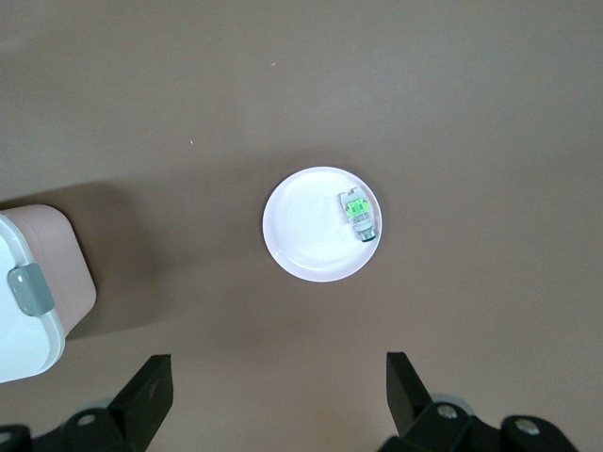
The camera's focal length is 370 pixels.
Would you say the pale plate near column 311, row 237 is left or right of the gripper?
Right
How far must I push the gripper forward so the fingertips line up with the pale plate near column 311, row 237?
Approx. 424mm
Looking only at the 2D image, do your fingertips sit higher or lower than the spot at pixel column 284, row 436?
Higher
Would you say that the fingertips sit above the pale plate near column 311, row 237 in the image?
No
